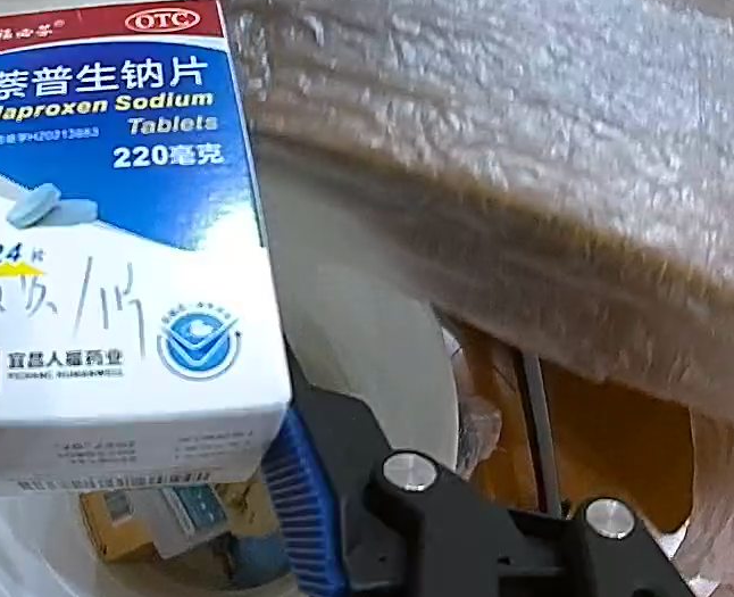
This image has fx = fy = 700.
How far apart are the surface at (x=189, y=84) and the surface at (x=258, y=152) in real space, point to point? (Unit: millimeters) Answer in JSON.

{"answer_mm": 91}

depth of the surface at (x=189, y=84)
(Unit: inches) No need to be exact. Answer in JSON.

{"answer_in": 4}

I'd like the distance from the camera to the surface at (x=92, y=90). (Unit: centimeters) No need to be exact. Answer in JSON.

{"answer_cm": 10}

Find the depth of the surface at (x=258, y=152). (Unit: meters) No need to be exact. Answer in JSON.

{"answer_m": 0.19}

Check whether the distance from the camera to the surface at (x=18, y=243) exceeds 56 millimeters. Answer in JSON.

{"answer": true}

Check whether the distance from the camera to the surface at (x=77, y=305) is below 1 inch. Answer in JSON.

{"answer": false}

